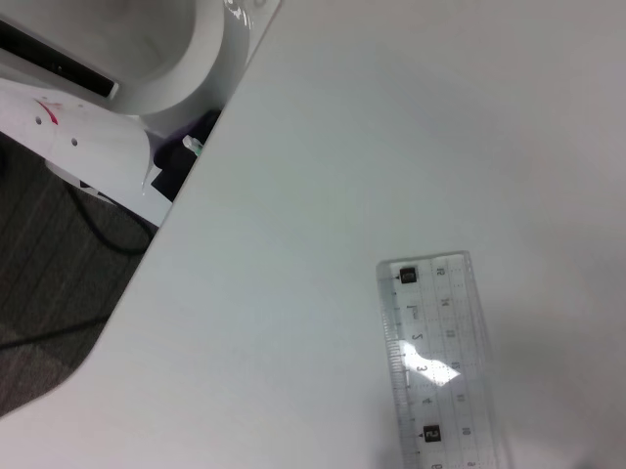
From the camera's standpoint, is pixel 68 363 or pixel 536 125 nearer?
pixel 536 125

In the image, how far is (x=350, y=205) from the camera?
200 mm

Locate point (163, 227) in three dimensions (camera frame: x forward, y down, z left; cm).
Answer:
(21.1, -0.3, 5.5)

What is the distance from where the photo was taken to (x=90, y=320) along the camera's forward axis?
112.4 centimetres

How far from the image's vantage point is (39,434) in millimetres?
216

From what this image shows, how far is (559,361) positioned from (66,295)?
109.8 centimetres

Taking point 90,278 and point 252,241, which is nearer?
point 252,241

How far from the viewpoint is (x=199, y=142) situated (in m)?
0.658

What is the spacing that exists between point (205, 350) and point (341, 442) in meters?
0.056

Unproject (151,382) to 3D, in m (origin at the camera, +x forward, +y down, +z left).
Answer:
(0.210, 0.052, 0.059)

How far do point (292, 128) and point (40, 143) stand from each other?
706mm

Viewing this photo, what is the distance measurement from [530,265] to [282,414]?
96mm

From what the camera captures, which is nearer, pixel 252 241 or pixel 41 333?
pixel 252 241

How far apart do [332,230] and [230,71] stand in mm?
532

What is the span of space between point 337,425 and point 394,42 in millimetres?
129

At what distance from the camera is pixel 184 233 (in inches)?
8.23

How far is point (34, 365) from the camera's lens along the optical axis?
1.151m

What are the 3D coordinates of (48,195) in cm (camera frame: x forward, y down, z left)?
(113.4, -7.6, 51.4)

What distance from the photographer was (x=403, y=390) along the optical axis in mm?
195

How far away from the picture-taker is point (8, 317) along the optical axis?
116.0cm

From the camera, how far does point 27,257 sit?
1149 millimetres
